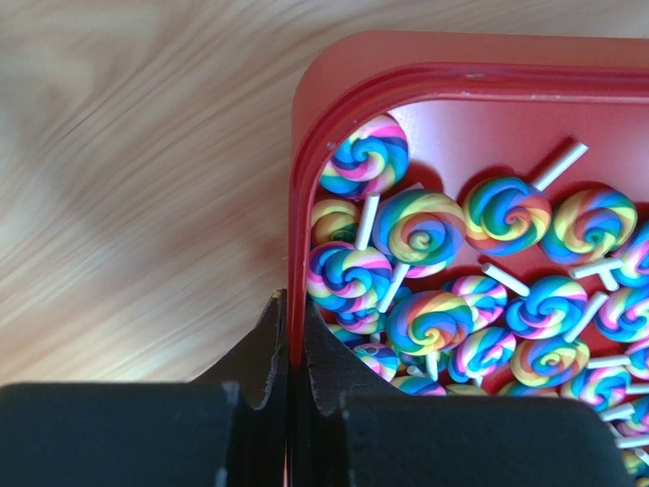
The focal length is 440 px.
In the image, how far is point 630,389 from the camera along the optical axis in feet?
0.603

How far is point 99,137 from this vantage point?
13.9 cm

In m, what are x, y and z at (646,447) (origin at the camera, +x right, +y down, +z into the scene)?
(0.139, 0.088, 0.197)

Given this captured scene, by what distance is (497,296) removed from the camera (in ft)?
0.506

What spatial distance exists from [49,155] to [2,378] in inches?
3.94

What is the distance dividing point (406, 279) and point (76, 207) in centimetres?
11.7

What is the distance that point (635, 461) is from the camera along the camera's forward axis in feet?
0.648

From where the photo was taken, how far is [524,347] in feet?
0.549

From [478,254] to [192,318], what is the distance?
11.9 cm

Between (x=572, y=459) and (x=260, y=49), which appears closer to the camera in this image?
(x=572, y=459)

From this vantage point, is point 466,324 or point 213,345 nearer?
point 466,324

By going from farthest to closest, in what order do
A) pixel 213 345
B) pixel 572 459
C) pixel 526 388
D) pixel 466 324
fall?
pixel 213 345, pixel 526 388, pixel 466 324, pixel 572 459

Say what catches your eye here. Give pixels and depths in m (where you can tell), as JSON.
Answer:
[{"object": "red bin", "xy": [487, 72]}, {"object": "candies", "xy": [426, 238], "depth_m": 0.138}]

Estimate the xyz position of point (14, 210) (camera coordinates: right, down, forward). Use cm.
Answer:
(-10.5, -1.1, 14.1)

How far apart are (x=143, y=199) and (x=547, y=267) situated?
0.145 meters

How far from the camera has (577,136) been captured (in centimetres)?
13.9

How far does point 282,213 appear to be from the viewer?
0.582 ft

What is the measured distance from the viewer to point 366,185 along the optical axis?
0.131 m
